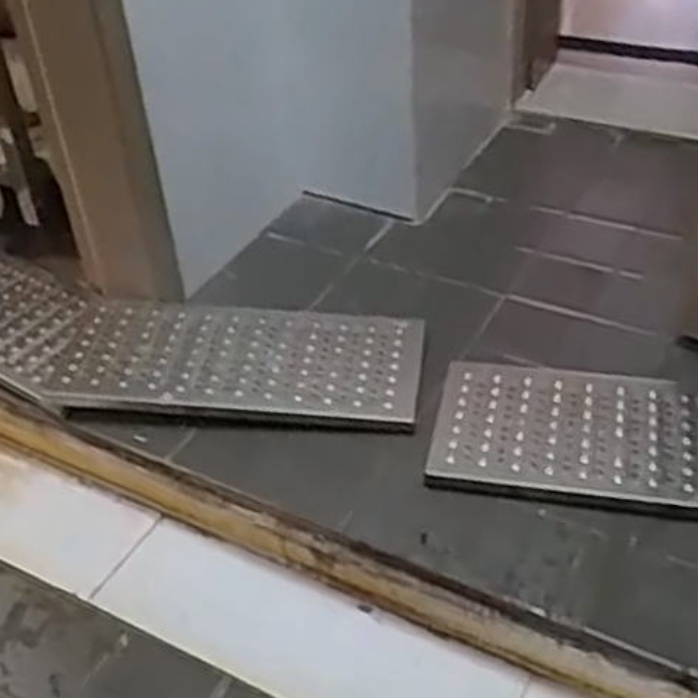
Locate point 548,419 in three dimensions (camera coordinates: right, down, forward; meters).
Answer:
(0.279, 0.099, 1.337)

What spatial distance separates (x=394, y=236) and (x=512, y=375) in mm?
468

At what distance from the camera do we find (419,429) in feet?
4.51

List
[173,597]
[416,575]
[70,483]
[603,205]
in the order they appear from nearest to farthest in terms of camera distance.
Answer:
1. [416,575]
2. [173,597]
3. [70,483]
4. [603,205]

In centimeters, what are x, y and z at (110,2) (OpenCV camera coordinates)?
(-34.4, -49.9, 139.3)

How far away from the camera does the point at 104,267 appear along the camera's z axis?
167.9 cm

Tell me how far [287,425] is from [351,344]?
182 millimetres

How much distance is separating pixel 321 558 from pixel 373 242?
2.274 ft

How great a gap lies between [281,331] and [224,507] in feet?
1.06

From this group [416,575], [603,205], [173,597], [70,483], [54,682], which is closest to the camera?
[54,682]

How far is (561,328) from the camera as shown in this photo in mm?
1576

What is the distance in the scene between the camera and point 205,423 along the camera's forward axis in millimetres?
1425

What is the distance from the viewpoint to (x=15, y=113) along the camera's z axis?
5.581ft

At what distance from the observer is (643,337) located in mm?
1488

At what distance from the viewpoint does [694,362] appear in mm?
1475

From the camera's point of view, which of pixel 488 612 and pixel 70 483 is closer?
pixel 488 612

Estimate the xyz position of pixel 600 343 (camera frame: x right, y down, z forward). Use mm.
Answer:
(404, -8, 1537)

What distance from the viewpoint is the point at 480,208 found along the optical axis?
1831 millimetres

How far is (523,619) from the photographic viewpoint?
114.3cm

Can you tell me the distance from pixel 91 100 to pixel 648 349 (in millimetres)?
935

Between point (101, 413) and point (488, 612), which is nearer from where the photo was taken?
point (488, 612)

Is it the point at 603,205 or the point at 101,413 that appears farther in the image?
the point at 603,205

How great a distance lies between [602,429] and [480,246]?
1.770 ft
